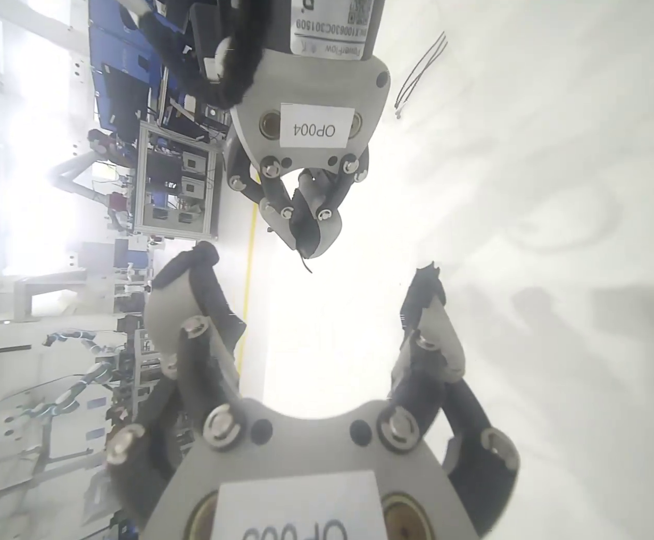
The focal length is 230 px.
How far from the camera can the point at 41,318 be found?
3.478m

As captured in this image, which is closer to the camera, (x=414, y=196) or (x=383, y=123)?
(x=414, y=196)

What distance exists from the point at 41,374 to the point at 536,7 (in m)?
5.424

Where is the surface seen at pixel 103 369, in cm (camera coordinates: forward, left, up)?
(293.7, 301.3, -133.0)

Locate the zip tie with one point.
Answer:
(305,262)

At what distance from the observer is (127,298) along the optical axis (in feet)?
14.445

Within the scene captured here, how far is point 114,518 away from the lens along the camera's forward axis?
279.0cm

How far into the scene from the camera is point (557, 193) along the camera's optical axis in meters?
0.221

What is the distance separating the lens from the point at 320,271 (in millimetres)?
464

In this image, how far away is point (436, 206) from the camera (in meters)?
0.300

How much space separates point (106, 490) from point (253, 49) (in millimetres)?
4708

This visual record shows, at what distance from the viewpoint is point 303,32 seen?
80 millimetres

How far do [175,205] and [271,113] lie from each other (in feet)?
11.885

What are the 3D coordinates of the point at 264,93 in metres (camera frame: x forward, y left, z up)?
(0.092, 0.026, 0.072)

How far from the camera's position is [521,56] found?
0.796 feet

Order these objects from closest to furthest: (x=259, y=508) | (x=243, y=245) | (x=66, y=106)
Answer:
(x=259, y=508) < (x=243, y=245) < (x=66, y=106)

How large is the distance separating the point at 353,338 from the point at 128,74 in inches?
125.96

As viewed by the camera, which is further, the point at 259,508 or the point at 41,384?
the point at 41,384
